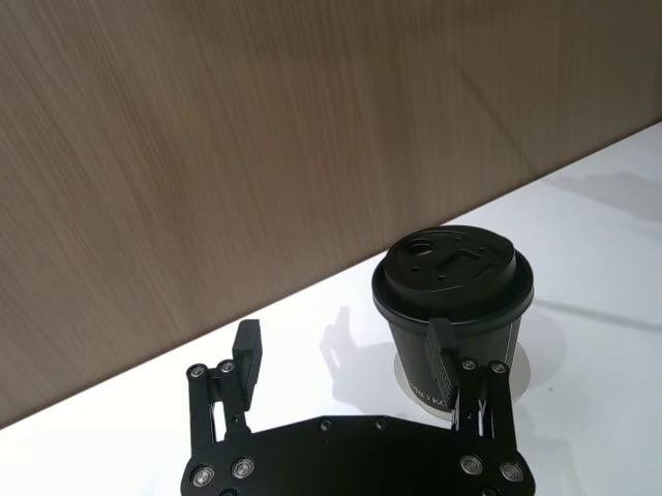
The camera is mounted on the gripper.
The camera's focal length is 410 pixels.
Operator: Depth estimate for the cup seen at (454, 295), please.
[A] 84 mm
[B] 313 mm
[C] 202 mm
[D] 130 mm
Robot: C
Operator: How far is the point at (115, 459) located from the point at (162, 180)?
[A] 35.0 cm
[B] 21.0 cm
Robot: B
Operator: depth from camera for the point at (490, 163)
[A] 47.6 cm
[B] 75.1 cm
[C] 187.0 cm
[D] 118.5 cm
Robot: A
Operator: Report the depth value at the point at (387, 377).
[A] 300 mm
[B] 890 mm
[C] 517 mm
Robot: A
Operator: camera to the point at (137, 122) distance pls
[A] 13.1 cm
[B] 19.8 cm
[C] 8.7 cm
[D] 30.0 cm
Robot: D
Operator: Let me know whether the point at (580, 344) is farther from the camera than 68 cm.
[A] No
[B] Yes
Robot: A
